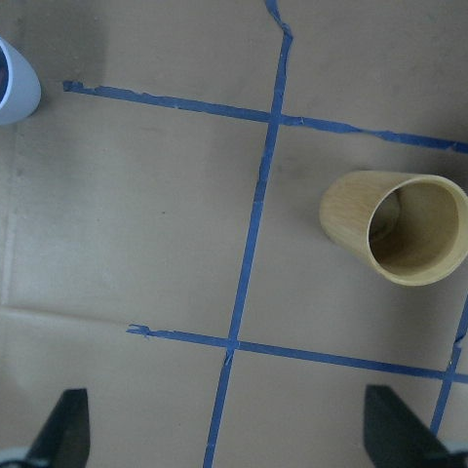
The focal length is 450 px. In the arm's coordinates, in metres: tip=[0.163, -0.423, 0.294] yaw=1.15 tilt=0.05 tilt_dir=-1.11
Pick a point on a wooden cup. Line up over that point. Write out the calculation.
Wooden cup: pixel (408, 224)
Where the gripper would land: (211, 252)
Offset right in the picture ≈ 0.182 m
Offset up in the picture ≈ 0.031 m
Picture right, in the arm's axes = (cos(yaw), sin(yaw)) = (cos(1.15), sin(1.15)) = (0.408, 0.913)
Picture up, in the arm's axes = (-sin(yaw), cos(yaw)) = (-0.913, 0.408)
Move = offset right * picture right + offset up * picture up = 0.182 * (0.408, 0.913) + 0.031 * (-0.913, 0.408) = (0.046, 0.179) m
Target = tip + move = (0.163, -0.423) + (0.046, 0.179) = (0.209, -0.244) m
Length of the move = sqrt(0.046^2 + 0.179^2) = 0.185 m
Lined up already (within 0.02 m)? 0.185 >= 0.02, so no
